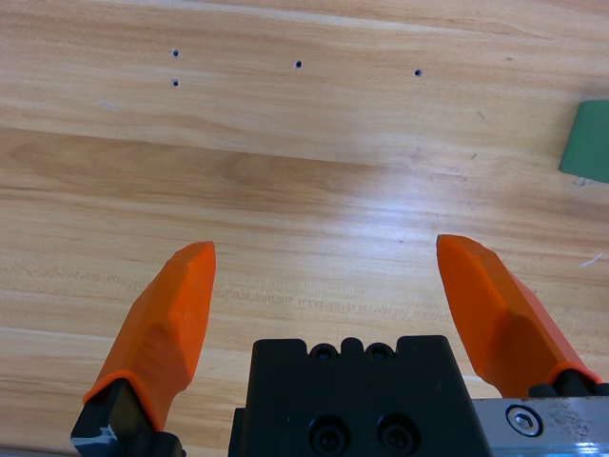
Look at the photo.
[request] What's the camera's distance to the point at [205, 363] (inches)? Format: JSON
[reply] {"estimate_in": 10.6}
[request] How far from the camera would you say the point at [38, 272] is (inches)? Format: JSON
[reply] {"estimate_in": 10.0}
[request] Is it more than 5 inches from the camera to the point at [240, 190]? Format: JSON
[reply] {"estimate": true}
